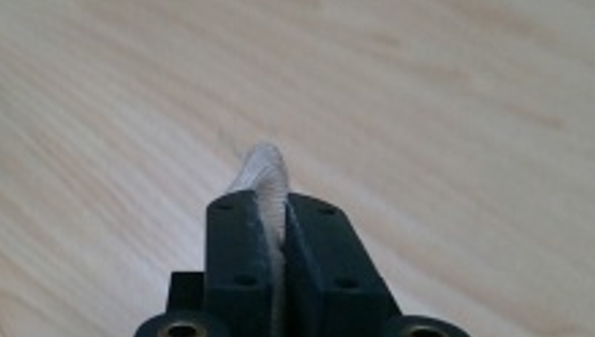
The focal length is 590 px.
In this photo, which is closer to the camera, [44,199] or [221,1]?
[44,199]

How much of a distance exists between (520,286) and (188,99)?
0.153 meters

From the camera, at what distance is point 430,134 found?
10.48 inches

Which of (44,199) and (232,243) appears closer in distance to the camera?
(232,243)

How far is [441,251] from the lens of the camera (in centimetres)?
22.2

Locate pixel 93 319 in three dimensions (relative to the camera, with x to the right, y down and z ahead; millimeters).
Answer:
(-66, 49, 183)

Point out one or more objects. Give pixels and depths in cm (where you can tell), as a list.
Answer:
- table (528,72): 30.7 cm
- sock (262,175)

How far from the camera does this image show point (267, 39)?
30.1 cm

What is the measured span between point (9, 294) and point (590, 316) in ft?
0.647

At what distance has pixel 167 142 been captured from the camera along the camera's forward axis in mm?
243

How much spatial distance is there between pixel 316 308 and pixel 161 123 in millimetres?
186

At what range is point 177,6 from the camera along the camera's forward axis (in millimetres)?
313

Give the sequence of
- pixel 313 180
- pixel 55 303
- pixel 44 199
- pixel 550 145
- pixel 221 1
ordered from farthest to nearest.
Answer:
pixel 221 1 → pixel 550 145 → pixel 313 180 → pixel 44 199 → pixel 55 303

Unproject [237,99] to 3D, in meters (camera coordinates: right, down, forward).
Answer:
(-0.027, -0.031, 0.267)

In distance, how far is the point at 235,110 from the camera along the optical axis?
26.2 centimetres

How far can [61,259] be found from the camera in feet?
0.643

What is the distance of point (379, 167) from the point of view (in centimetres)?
24.8
